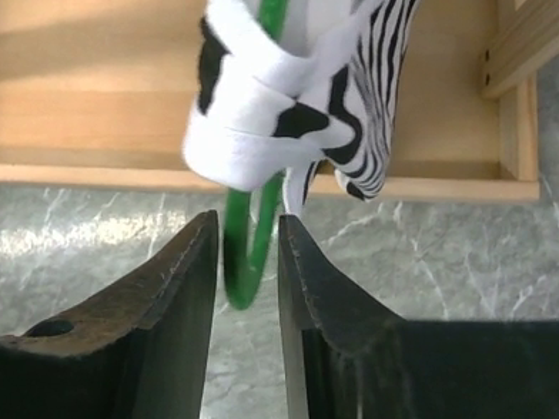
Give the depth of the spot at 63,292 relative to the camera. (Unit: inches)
roughly 20.8 in
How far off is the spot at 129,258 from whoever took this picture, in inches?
roughly 20.7 in
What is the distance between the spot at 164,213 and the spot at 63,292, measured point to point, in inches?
roughly 4.7 in
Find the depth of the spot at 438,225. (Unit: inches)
roughly 20.2 in
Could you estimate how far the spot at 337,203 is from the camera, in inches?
roughly 20.4 in
